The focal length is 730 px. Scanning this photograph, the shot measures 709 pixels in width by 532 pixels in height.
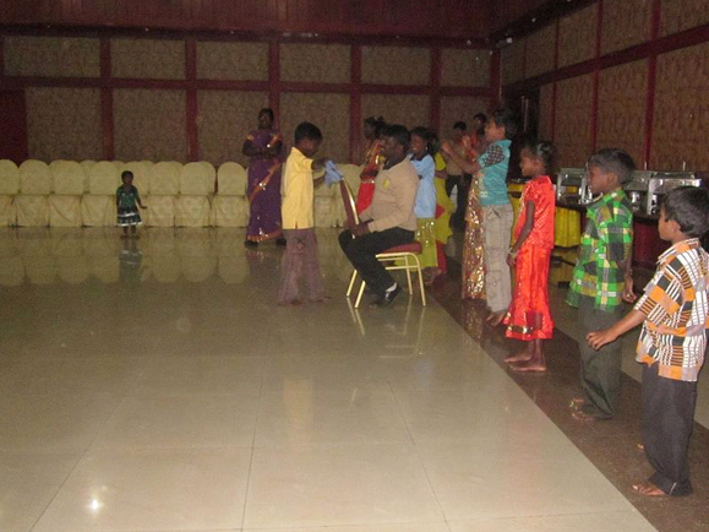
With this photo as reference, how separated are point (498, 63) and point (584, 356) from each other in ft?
30.3

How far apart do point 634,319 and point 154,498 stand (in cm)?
174

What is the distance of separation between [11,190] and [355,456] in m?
8.78

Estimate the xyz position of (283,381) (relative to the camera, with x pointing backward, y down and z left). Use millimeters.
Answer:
(-3748, 591, 362)

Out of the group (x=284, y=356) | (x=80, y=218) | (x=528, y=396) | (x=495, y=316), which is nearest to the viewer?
(x=528, y=396)

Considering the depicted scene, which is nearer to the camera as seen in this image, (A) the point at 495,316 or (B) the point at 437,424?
(B) the point at 437,424

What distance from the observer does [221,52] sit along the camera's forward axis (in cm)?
1135

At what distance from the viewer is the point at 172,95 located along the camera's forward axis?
11.4m

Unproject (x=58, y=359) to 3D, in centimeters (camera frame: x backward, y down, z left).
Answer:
(-410, 52, 164)

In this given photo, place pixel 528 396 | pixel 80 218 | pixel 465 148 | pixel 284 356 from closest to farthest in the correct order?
1. pixel 528 396
2. pixel 284 356
3. pixel 465 148
4. pixel 80 218

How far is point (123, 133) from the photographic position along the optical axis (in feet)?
37.6

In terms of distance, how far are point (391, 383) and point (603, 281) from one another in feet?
3.95

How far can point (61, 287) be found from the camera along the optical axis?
6.02 meters

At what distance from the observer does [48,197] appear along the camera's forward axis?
999cm

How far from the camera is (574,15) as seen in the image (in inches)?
330

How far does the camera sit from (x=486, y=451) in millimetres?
2908

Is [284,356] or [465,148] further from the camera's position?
[465,148]

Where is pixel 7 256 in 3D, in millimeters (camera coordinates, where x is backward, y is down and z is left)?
(-7529, -93, 3517)

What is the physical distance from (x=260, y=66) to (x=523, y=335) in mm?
8620

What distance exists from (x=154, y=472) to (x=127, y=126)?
964 centimetres

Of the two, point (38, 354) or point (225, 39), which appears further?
point (225, 39)

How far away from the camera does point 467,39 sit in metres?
11.4

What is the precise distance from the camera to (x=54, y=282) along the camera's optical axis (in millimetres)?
6231
